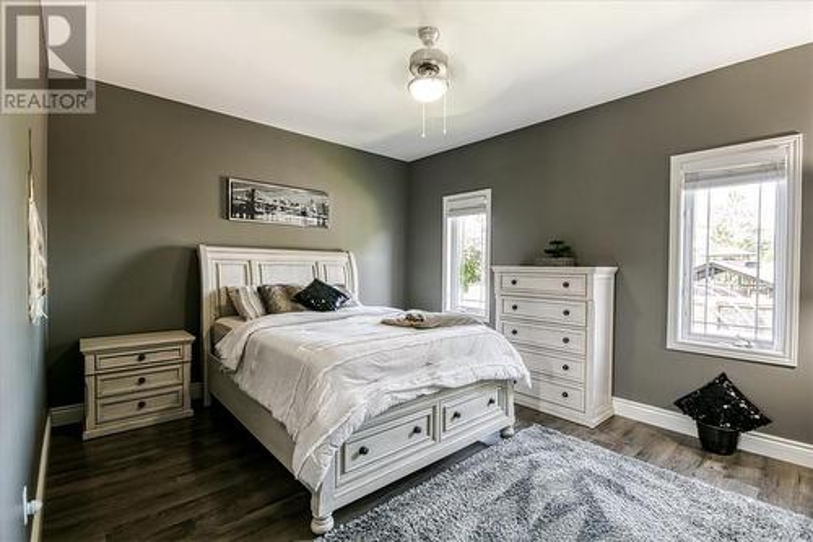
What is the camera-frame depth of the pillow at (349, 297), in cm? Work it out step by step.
Edge pixels: (332, 284), (361, 305)
Physical size across the line of sight ≈ 36.5 cm
Size in the image = √((361 - 332)² + (305 - 284)²) = 36 px
Focal length ≈ 380 px
Distance from the camera = focal length · physical size / size in the image = 380 · 36.5 / 36 = 385.3 cm
